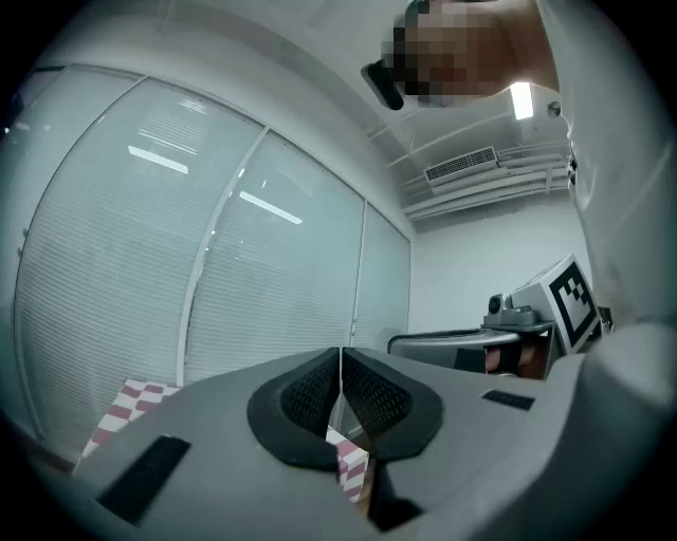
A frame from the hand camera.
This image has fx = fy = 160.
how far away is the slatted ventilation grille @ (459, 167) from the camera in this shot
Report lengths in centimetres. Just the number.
152
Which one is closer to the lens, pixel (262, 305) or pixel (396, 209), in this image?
pixel (262, 305)
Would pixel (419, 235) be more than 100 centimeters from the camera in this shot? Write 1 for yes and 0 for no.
1
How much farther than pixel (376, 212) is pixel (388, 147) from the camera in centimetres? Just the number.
28
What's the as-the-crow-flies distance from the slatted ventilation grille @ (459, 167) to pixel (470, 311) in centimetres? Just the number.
178
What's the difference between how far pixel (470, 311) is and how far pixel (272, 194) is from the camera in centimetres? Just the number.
63
